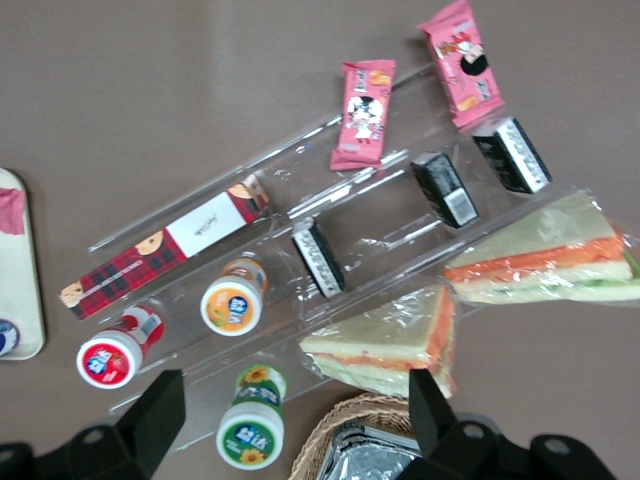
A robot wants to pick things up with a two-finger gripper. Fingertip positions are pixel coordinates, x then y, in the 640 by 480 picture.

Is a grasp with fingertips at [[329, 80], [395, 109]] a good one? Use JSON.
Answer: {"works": true}

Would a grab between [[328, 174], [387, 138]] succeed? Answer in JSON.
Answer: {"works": false, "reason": "blocked"}

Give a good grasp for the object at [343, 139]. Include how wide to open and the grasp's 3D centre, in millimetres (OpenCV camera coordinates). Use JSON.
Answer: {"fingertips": [[332, 113], [390, 121]], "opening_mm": 68, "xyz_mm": [43, -143, 447]}

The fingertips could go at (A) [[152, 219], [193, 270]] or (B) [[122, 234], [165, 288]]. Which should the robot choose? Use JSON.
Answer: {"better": "A", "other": "blocked"}

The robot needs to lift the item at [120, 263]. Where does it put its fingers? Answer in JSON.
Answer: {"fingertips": [[152, 224], [184, 270]]}

